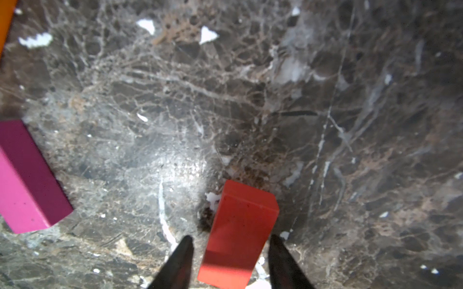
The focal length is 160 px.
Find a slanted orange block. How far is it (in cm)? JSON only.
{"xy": [248, 211], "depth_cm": 8.1}
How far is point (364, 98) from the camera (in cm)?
7.6
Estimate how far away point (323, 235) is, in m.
0.100
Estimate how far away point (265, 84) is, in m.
0.078
